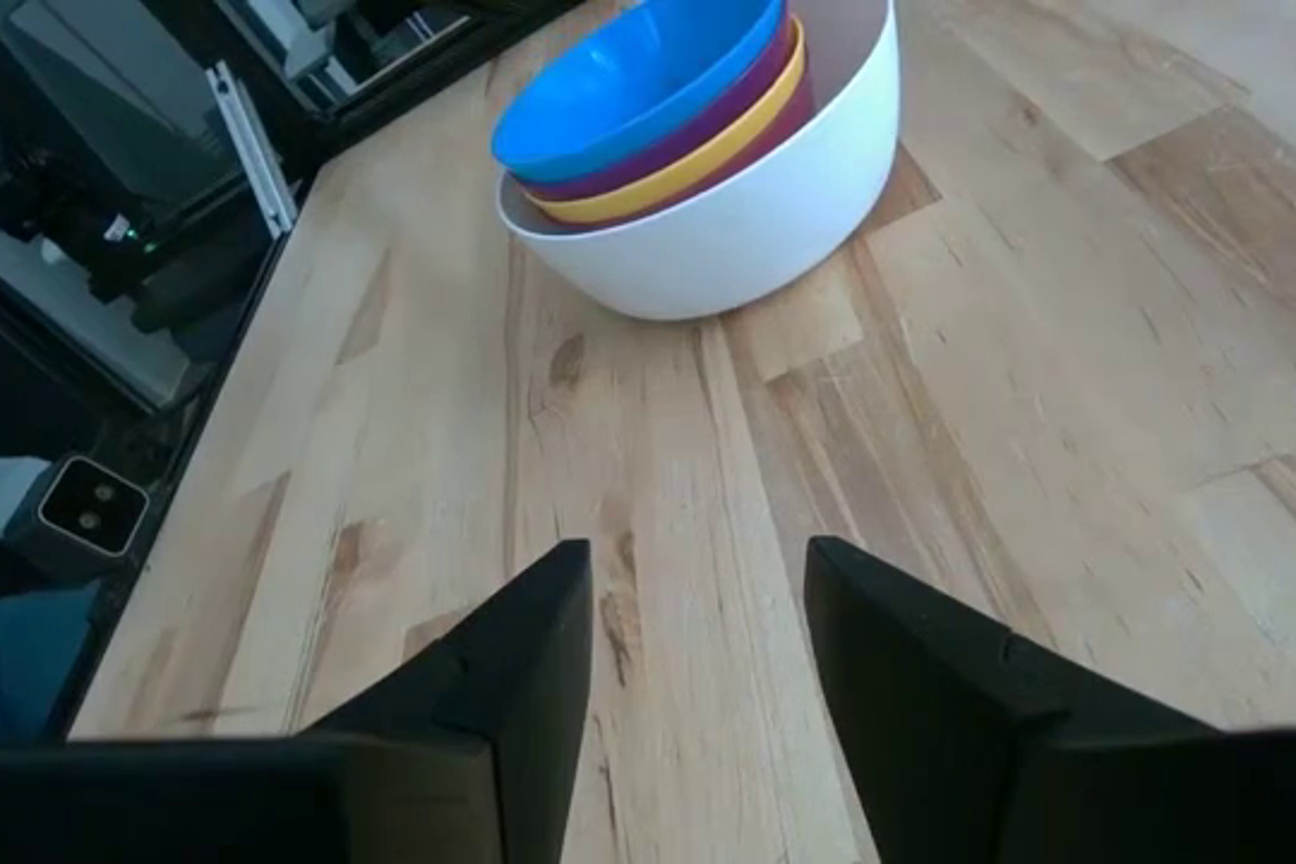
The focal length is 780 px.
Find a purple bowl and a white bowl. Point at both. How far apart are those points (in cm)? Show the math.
Purple bowl: at (757, 80), depth ≈ 23.7 cm
White bowl: at (704, 255), depth ≈ 24.5 cm
Gap across the image ≈ 5.4 cm
Depth gap = 24.5 - 23.7 = 0.8 cm
Total distance = √(gap across the image² + depth gap²) = √(5.4² + 0.8²) = 5.5 cm
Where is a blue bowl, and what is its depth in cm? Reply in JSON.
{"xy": [656, 63], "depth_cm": 32.3}
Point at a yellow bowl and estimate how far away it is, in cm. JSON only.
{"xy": [656, 188], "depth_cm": 24.4}
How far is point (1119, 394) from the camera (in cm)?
19.7
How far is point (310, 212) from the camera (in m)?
0.627
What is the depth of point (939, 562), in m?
0.193
